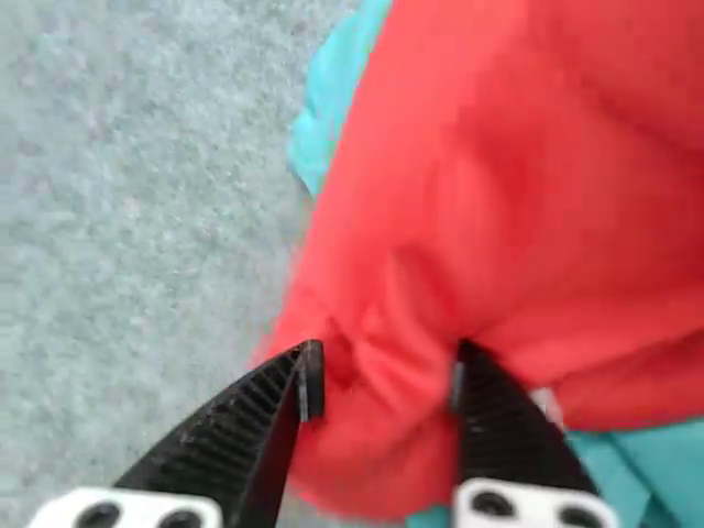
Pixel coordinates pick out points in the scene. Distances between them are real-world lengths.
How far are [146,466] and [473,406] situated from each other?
6.0cm

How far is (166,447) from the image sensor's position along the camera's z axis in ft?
0.288

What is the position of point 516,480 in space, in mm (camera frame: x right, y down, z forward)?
(28, 35, 79)

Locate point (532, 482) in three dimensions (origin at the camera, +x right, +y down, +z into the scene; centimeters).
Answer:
(3.0, 3.5, 7.8)

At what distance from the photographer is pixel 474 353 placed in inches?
4.48

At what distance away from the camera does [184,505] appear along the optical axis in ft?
0.233

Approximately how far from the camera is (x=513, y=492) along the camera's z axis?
0.241ft

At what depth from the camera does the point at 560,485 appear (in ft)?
0.254

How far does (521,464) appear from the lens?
82 millimetres

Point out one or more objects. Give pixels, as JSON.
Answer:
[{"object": "teal shirt", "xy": [342, 77]}, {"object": "red shirt", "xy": [528, 198]}]

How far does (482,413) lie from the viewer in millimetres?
95

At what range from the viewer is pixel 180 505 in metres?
0.071
